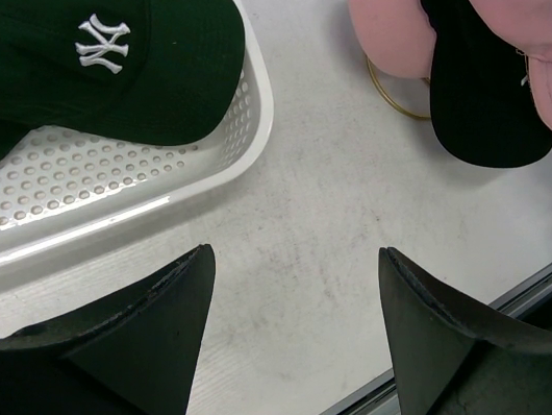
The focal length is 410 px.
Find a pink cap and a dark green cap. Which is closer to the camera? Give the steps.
Pink cap: pixel (391, 22), depth ≈ 38.9 cm
Dark green cap: pixel (113, 45), depth ≈ 26.6 cm
Compare the depths: 26.6 < 38.9
Answer: dark green cap
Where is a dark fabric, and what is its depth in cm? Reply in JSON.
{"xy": [487, 124], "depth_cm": 41.1}
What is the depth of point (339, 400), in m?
0.408
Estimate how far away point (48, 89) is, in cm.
26.3
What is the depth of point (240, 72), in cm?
32.6
